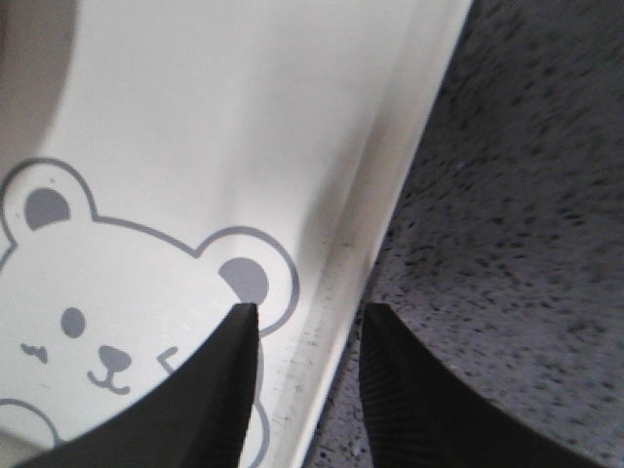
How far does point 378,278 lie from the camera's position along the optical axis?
0.465ft

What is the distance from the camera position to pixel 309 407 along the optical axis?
15.2 centimetres

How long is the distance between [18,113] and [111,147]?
1.22 inches

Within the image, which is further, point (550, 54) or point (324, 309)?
point (324, 309)

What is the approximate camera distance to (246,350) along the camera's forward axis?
0.319 feet

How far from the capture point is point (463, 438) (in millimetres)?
66

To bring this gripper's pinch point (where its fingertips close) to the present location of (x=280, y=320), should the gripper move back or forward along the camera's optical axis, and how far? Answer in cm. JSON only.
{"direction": "forward", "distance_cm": 2.6}

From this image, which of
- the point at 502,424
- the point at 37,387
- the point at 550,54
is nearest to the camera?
the point at 502,424

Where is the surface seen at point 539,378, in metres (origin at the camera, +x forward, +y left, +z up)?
(0.144, -0.067, -0.048)

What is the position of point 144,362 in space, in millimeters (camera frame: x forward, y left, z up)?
(157, 54, -47)

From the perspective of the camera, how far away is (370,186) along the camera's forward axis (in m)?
0.13

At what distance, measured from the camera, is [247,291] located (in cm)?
14.7

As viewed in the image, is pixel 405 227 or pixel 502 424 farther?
pixel 405 227

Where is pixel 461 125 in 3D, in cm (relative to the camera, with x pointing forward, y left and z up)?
(13.2, -4.0, 2.5)

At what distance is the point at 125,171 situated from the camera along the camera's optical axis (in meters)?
0.14

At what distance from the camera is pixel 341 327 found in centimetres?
14.4

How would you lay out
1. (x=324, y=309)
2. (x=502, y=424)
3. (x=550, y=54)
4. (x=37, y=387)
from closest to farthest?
(x=502, y=424) < (x=550, y=54) < (x=324, y=309) < (x=37, y=387)

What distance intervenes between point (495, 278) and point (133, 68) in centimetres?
11.9

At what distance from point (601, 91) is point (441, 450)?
0.342 feet

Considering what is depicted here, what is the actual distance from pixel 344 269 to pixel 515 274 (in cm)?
4.8

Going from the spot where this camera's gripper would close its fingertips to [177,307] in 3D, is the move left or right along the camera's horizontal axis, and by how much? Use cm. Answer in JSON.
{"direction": "left", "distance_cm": 4.2}

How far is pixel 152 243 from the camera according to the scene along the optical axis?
14.9cm

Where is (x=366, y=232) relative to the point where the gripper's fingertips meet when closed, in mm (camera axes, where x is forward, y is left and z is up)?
(16, -15, 26)

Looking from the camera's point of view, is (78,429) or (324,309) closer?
(324,309)

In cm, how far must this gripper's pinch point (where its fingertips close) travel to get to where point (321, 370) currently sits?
3.3

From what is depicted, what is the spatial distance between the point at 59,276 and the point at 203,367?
0.09m

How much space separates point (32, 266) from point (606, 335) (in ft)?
0.57
